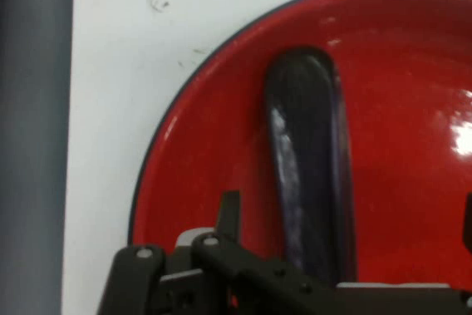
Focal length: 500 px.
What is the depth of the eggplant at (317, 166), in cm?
23.7
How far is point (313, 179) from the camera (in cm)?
23.2
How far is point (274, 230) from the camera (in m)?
0.261
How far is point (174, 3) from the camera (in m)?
0.322
